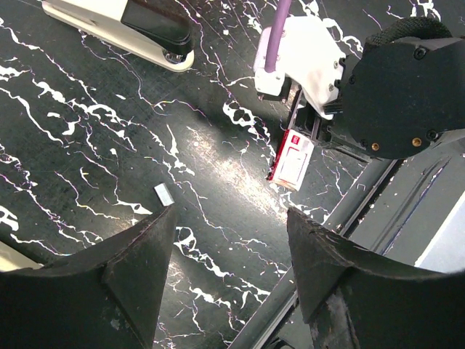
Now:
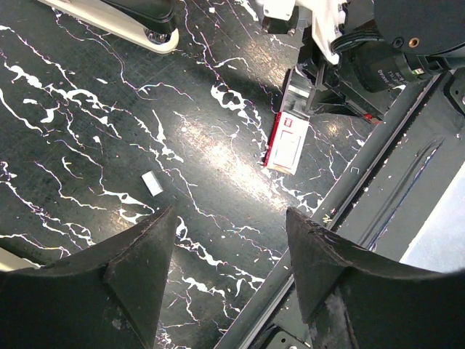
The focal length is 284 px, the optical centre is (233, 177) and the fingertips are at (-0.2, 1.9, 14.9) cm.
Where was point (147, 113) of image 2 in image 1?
[162, 127]
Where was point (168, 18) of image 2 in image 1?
[185, 41]
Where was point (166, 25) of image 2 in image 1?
[183, 46]
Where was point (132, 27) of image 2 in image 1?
[151, 47]
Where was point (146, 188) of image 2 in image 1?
[158, 199]
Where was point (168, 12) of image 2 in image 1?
[186, 35]
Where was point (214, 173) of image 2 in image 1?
[224, 186]
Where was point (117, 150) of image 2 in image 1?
[132, 162]
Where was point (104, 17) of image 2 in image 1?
[126, 39]
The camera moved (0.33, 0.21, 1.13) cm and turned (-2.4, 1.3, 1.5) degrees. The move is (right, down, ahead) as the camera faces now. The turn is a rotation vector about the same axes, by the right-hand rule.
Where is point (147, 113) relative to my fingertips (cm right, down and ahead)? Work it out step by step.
In image 1: (162, 127)
Lens distortion: small
With the camera's turn undone = (162, 127) rotated by (2.4, -1.3, -1.5) degrees = (153, 116)
Shift in x = 153 - 147 = 6 px, too small to triangulate
Depth: about 30.3 cm
Right of the camera = (x - centre x) * depth / focal length = (147 - 233) * 30.3 / 284 = -9.2 cm
Down from the camera = (y - centre y) * depth / focal length = (113 - 177) * 30.3 / 284 = -6.8 cm
Offset = (right, down, depth) - fingertips = (-9.2, -6.8, 30.3) - (-0.2, 1.9, 14.9) = (-9.0, -8.7, 15.4) cm
Between the fingers? no
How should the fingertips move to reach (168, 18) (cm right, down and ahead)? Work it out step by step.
In image 1: (185, 41)
Lens distortion: small
With the camera's turn undone = (185, 41) rotated by (2.4, -1.3, -1.5) degrees = (173, 27)
Shift in y = 27 - 18 = 9 px, too small to triangulate
Depth: about 24.7 cm
Right of the camera = (x - centre x) * depth / focal length = (168 - 233) * 24.7 / 284 = -5.7 cm
Down from the camera = (y - centre y) * depth / focal length = (18 - 177) * 24.7 / 284 = -13.8 cm
Offset = (right, down, depth) - fingertips = (-5.7, -13.8, 24.7) - (-0.2, 1.9, 14.9) = (-5.5, -15.7, 9.8) cm
Between the fingers? no
